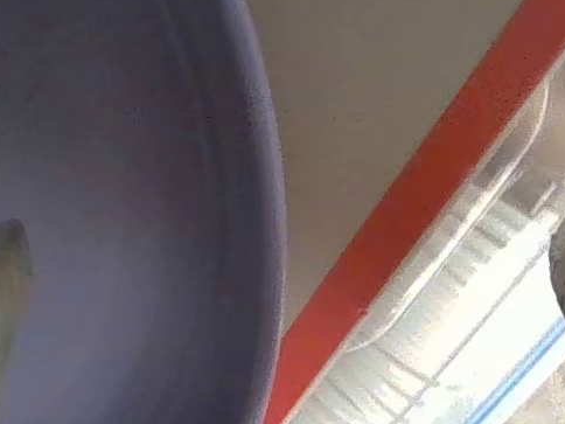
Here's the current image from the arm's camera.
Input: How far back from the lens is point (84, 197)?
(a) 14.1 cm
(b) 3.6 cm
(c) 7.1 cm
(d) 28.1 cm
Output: a
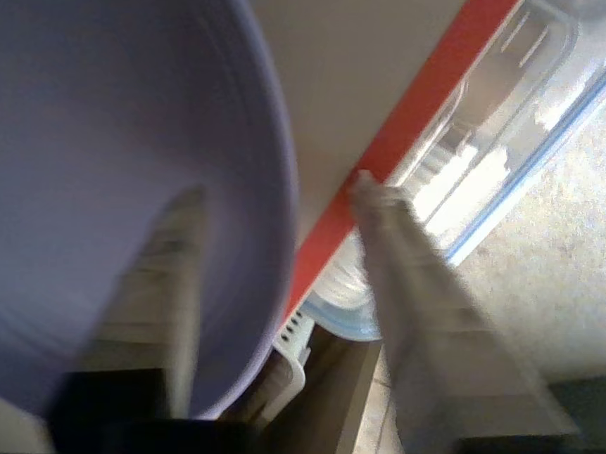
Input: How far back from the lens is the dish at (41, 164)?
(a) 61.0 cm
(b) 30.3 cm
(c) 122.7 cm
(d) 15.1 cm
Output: d
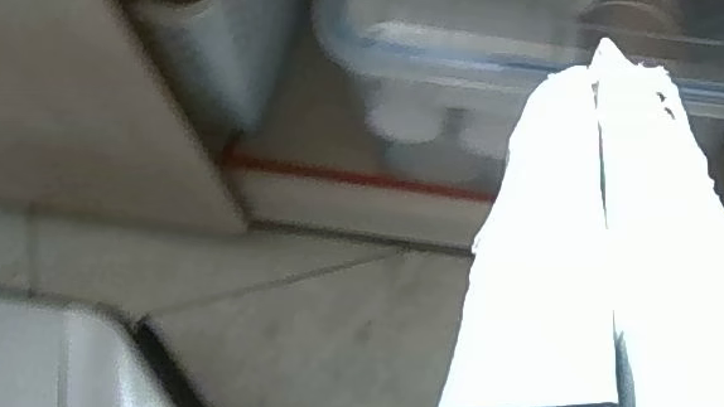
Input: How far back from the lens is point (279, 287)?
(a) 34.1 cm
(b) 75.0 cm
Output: b
